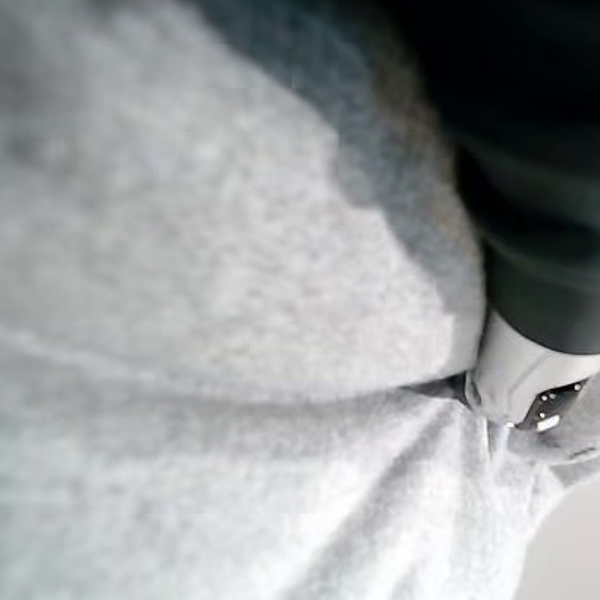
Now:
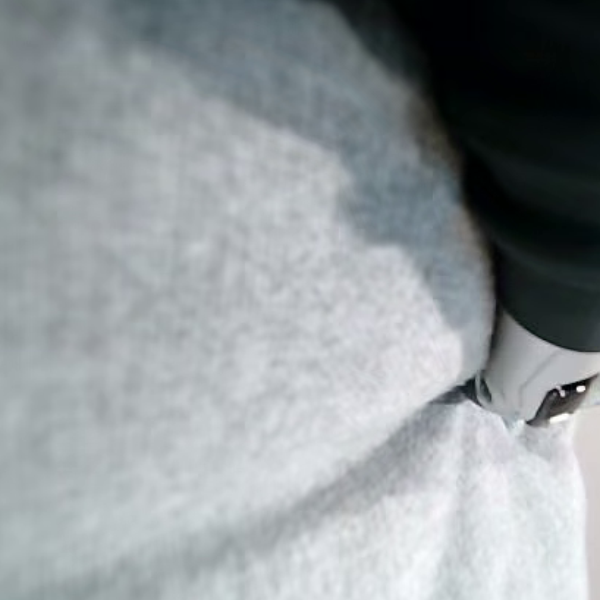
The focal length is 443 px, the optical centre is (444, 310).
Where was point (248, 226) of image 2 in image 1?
moved
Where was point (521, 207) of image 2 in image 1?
on the gripper
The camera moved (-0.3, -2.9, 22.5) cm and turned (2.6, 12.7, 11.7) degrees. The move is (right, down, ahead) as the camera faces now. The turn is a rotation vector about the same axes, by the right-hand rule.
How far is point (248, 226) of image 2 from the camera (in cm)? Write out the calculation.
Match in image 1: it moved, so can't triangulate
Depth by eye ≈ 5.4 cm
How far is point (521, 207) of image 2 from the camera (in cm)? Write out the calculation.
Match in image 1: it moves with the camera, so can't triangulate
Depth by eye ≈ 6.5 cm
